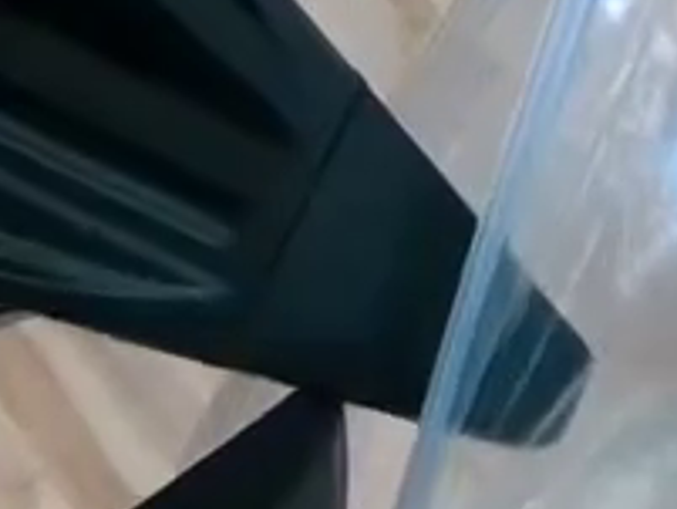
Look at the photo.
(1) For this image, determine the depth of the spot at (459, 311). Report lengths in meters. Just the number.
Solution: 0.100
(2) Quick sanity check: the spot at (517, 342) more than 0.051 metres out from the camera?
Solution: Yep
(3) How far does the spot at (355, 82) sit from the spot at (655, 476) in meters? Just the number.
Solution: 0.296
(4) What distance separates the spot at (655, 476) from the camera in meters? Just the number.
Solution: 0.358
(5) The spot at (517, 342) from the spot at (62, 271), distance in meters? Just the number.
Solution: 0.041
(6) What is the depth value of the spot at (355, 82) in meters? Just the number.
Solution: 0.095
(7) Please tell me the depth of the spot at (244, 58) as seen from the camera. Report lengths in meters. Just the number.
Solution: 0.092
